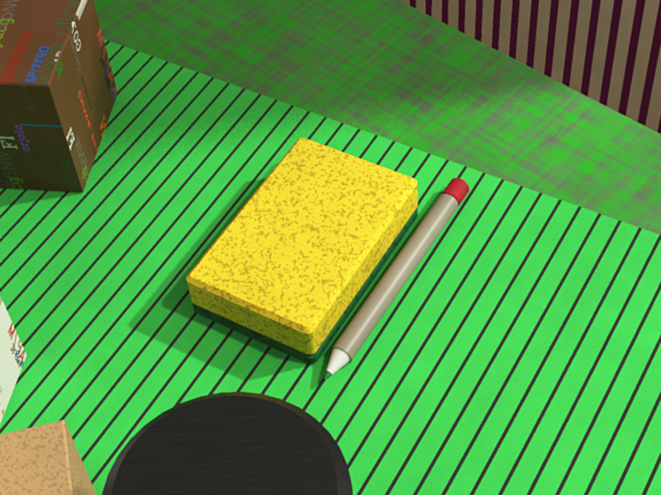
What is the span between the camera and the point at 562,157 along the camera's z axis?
1.903 feet

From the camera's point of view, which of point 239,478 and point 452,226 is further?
point 452,226

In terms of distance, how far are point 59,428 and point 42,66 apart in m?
0.189

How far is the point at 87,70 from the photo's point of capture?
58.0 centimetres

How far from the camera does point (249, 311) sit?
0.505 m

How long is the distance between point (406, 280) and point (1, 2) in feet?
0.759

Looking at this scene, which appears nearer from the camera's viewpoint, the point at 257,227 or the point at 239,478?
the point at 239,478

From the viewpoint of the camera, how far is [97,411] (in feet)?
1.651

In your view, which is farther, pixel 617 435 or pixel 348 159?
pixel 348 159

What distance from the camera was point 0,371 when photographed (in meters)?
0.497

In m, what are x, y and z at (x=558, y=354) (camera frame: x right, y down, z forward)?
(0.095, 0.045, 0.507)

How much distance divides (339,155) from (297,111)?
0.214ft

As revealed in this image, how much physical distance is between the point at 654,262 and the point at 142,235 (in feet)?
0.762

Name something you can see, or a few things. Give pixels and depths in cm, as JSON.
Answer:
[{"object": "sponge", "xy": [304, 249], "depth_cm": 52.0}]

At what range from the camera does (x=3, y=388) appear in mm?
502

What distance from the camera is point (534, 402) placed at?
0.493 metres

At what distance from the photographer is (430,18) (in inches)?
25.65

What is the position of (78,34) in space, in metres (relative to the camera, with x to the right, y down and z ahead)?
(-0.117, -0.099, 0.564)
